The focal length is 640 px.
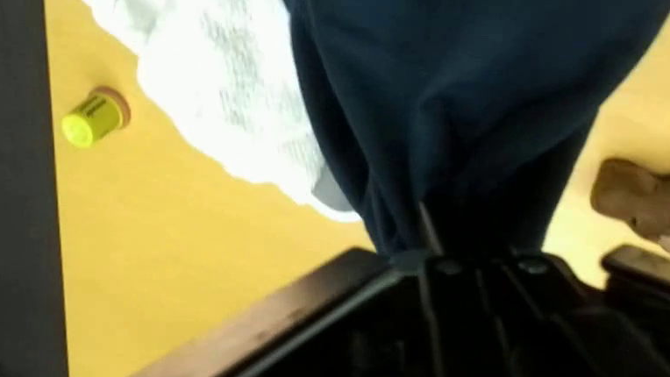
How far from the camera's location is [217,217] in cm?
71.3

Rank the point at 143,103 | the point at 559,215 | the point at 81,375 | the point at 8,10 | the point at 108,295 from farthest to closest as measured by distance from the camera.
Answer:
the point at 8,10, the point at 81,375, the point at 108,295, the point at 143,103, the point at 559,215

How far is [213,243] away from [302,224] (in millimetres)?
126

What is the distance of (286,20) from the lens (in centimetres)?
36.9

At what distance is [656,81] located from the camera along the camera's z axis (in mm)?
469

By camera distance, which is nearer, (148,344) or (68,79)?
(68,79)

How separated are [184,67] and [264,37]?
0.06m

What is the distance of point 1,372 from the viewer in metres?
2.74

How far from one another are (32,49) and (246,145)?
5.034ft

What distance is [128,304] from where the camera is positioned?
86.1cm

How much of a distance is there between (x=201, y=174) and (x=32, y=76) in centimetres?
130.5

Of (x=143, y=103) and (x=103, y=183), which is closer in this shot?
(x=143, y=103)

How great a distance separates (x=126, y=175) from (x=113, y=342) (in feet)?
1.03

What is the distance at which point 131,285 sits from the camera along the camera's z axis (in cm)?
83.6

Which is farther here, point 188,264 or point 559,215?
point 188,264

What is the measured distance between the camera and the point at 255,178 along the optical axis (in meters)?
0.43

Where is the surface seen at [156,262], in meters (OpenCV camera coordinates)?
(-0.217, 0.090, 0.792)

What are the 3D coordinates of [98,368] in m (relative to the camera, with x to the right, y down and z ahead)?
(-0.353, 0.270, 0.978)

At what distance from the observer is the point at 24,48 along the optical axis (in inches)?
67.73

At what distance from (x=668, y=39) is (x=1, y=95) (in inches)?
72.29

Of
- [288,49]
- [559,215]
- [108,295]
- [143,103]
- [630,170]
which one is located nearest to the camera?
[288,49]

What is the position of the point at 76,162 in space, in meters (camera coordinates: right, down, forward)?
(-0.297, -0.030, 0.749)

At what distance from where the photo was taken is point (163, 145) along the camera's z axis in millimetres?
685
